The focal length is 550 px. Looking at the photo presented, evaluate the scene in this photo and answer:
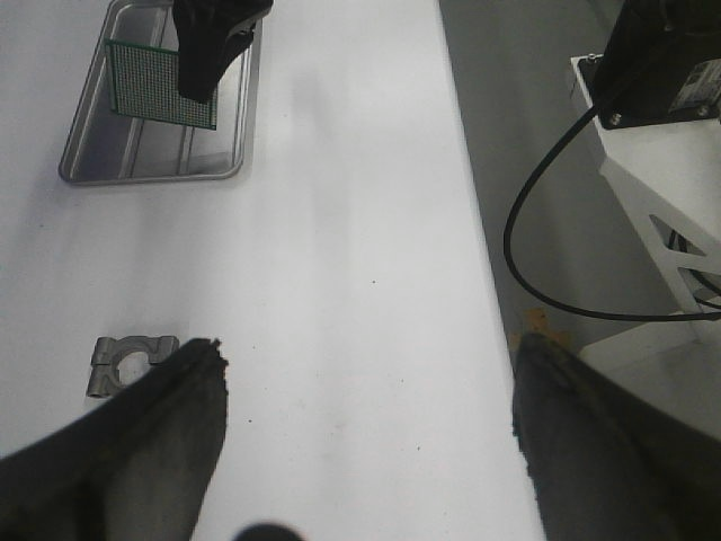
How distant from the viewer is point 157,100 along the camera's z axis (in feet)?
1.392

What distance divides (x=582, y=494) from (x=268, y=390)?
28.8 centimetres

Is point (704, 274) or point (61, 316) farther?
point (704, 274)

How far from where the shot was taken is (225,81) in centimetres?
50.2

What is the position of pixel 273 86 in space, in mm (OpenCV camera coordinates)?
(-80, -144, 501)

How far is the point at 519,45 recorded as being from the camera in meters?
1.628

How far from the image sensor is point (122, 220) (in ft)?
1.405

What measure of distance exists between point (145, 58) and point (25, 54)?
0.222 m

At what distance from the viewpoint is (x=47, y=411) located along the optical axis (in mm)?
352

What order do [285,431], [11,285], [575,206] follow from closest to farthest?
[285,431]
[11,285]
[575,206]

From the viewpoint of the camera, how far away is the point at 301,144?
0.462 m

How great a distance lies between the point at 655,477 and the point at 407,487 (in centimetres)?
27.5

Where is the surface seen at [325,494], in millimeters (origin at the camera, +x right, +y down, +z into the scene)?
(-21, 143, 321)

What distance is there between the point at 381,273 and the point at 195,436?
29.9 cm

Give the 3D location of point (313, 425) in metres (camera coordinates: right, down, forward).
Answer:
(-0.029, 0.111, 0.341)

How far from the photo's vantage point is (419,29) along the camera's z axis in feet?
1.748

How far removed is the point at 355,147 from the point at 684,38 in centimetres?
24.4

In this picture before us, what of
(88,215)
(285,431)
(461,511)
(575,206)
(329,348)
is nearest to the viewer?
(461,511)

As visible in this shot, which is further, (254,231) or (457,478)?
(254,231)

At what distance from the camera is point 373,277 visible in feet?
1.288

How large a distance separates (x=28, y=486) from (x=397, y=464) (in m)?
0.288

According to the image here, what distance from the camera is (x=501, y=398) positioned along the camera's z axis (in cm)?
34.4

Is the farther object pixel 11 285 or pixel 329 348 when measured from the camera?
pixel 11 285
